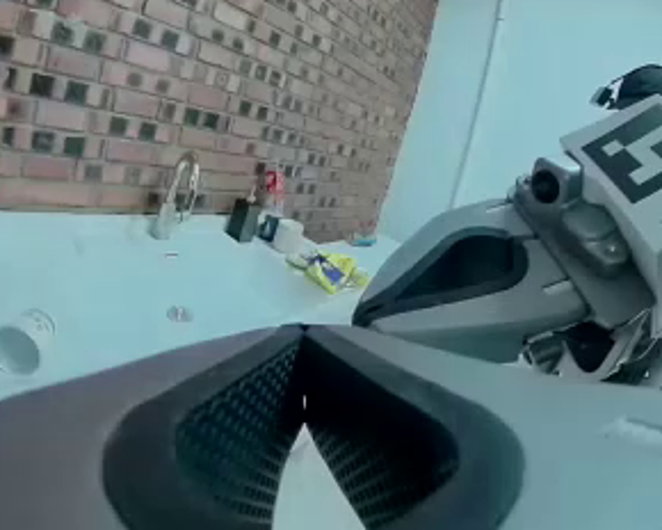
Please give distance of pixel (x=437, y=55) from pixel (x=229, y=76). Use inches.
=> approx. 54.7 in
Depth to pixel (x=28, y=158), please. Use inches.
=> approx. 22.4 in
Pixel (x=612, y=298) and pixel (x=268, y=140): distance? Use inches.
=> approx. 43.7 in
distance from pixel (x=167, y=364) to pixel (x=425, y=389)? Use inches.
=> approx. 2.5 in
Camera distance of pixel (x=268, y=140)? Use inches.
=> approx. 43.4 in
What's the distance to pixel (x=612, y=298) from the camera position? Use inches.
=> approx. 5.6 in
